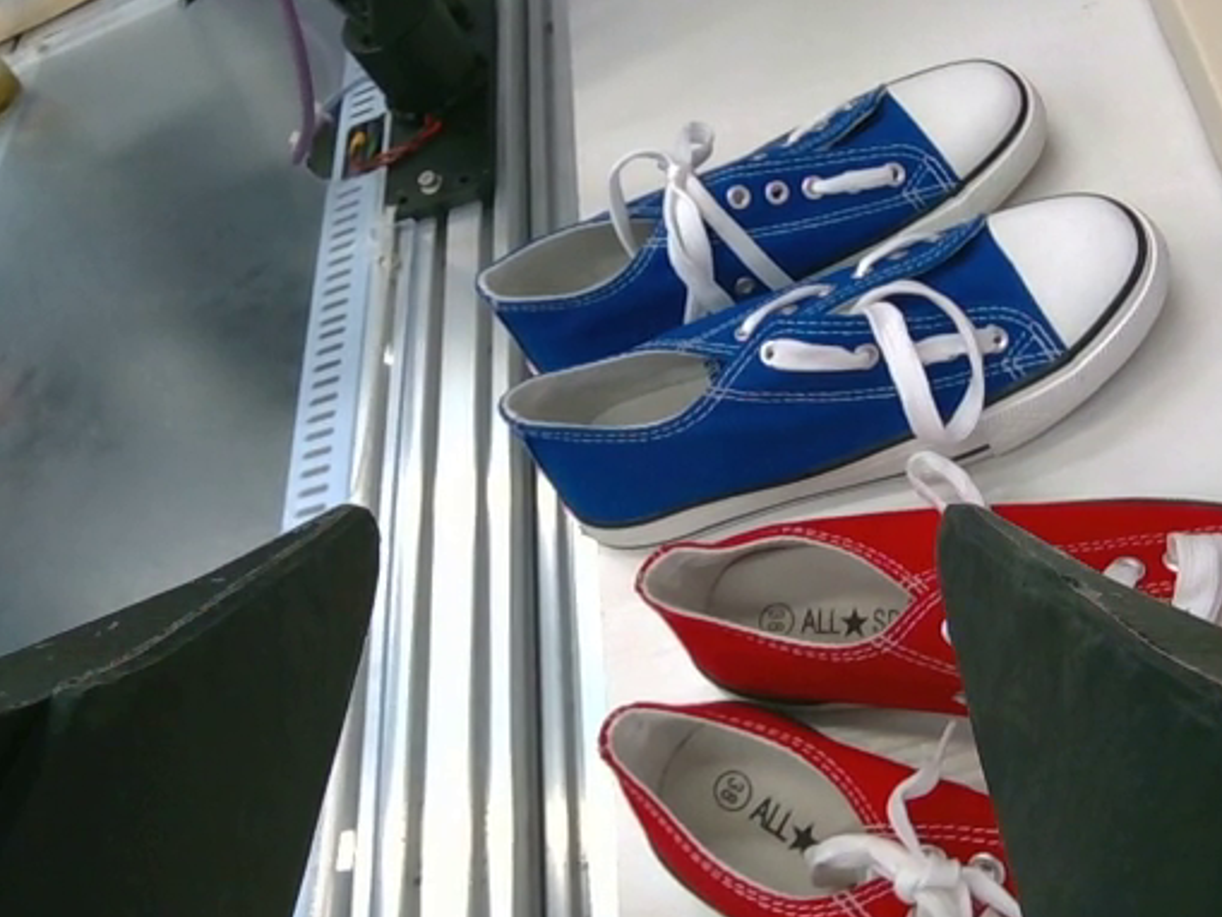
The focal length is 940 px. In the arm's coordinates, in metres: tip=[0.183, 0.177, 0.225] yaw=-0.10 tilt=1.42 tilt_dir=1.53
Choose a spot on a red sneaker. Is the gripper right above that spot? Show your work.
Red sneaker: at (855, 862)
Spot straight below the gripper: (828, 736)
Offset right in the image ~ 0.004 m
Offset up in the image ~ -0.035 m
Image right, in the arm's axes = (cos(yaw), sin(yaw)) = (cos(-0.10), sin(-0.10)) = (0.995, -0.100)
Image up, in the arm's axes = (-sin(yaw), cos(yaw)) = (0.100, 0.995)
Move = offset right * image right + offset up * image up = 0.004 * (0.995, -0.100) + (-0.035) * (0.100, 0.995) = (0.000, -0.035) m
Target = tip + move = (0.183, 0.177) + (0.000, -0.035) = (0.183, 0.142) m
Length of the move = sqrt(0.000**2 + (-0.035)**2) = 0.035 m
Lined up (within 0.02 m)? 0.035 >= 0.02, so no
